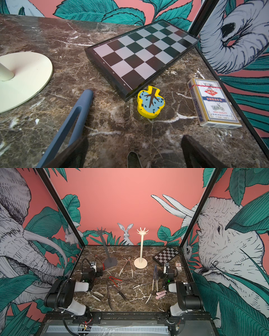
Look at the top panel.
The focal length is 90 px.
| the yellow toy block at [151, 101] side relative to gripper (left/right) | Right |
| fingertip plane to the yellow toy block at [151, 101] | 2.9 inches |
| forward gap from the fingertips along the tool axis to the card deck at [212, 101] | 3.3 inches |
